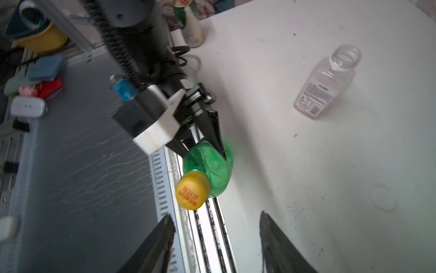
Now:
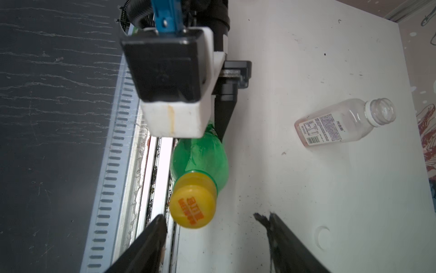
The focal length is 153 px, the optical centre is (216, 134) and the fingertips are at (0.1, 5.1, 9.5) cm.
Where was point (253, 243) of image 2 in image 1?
[304, 230]
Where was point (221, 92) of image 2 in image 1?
[193, 112]
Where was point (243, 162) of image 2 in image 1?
[261, 161]
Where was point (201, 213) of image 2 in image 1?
[195, 194]
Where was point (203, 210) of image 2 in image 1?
[196, 192]
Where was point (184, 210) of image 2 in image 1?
[185, 197]
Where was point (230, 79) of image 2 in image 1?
[197, 101]
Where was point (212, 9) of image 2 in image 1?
[165, 72]
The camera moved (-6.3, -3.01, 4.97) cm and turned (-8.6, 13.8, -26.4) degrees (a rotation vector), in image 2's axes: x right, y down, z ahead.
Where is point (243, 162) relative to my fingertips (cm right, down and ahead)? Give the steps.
In image 1: (261, 161)
Lens distortion: small
With the camera's turn undone = (261, 161) rotated by (8.6, -13.8, 26.4) degrees = (213, 146)
Disparity in x = 213 - 243 = -30 px
Pixels from centre = 213 - 216 = -3 px
Depth = (focal length * move right - pixels from centre * move ahead) / disparity = (153 * (-6.3) - (-3) * 4.97) / (-30) = (-963.9 - (-14.91)) / (-30) = -948.99 / (-30) = 31.6 cm
Right of the camera ~ 5.6 cm
Down from the camera ~ 5.3 cm
Offset = (right, down, depth) - fingertips = (5.6, 5.3, 31.6) - (0.1, 5.1, 9.5) = (5.5, 0.2, 22.1) cm
Is that point where the fingertips would close? no
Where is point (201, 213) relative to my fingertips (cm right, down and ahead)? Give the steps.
In image 1: (195, 194)
Lens distortion: small
With the camera's turn undone = (195, 194) rotated by (8.6, -13.8, 26.4) degrees = (137, 149)
Disparity in x = 137 - 201 = -64 px
Pixels from centre = 137 - 216 = -79 px
Depth = (focal length * move right - pixels from centre * move ahead) / disparity = (153 * (-6.3) - (-79) * 4.97) / (-64) = (-963.9 - (-392.63)) / (-64) = -571.27 / (-64) = 8.9 cm
Right of the camera ~ -0.9 cm
Down from the camera ~ 4.3 cm
Offset = (right, down, depth) - fingertips = (-0.9, 4.3, 8.9) - (0.1, 5.1, 9.5) = (-1.0, -0.8, -0.6) cm
Is that point where the fingertips would close? yes
